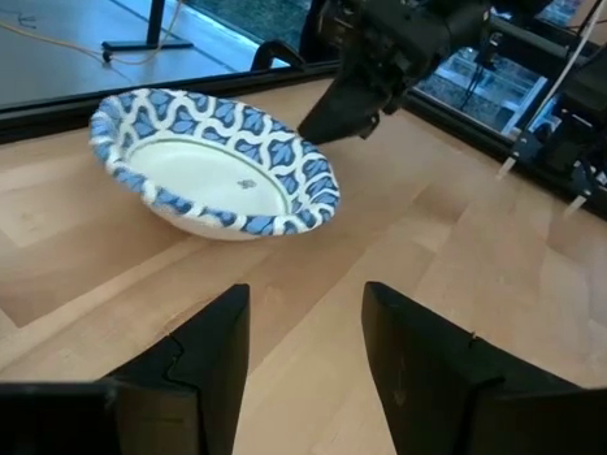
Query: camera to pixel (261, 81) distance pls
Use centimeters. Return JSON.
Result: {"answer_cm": 54}
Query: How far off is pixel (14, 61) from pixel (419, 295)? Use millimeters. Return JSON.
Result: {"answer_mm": 2419}
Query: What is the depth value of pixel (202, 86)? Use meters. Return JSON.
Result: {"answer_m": 0.45}
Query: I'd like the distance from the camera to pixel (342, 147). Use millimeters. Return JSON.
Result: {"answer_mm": 492}
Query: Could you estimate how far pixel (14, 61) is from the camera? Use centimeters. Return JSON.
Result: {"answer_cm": 198}
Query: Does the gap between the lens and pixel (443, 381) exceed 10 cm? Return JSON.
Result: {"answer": false}
